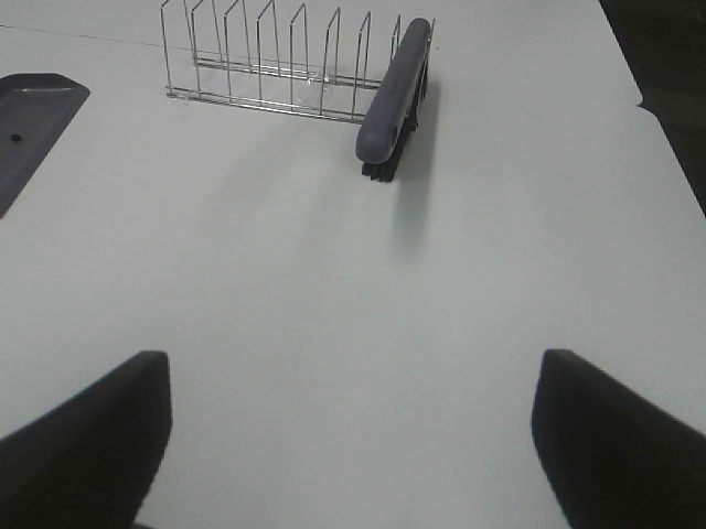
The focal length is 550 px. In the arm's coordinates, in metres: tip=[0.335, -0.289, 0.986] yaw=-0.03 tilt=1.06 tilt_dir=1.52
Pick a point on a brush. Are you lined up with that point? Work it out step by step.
Brush: at (394, 90)
Going straight down, the gripper lands: below the image
Error right in the image ≈ 0.051 m
Error up in the image ≈ 0.367 m
Image right, in the arm's axes = (cos(yaw), sin(yaw)) = (cos(-0.03), sin(-0.03)) = (1.000, -0.030)
Image up, in the arm's axes = (-sin(yaw), cos(yaw)) = (0.030, 1.000)
Move = error right × image right + error up × image up = 0.051 × (1.000, -0.030) + 0.367 × (0.030, 1.000) = (0.062, 0.365) m
Target = tip + move = (0.335, -0.289) + (0.062, 0.365) = (0.397, 0.076) m
Length of the move = √(0.062² + 0.365²) = 0.370 m
Lined up (within 0.02 m)? 0.370 ≥ 0.02, so no
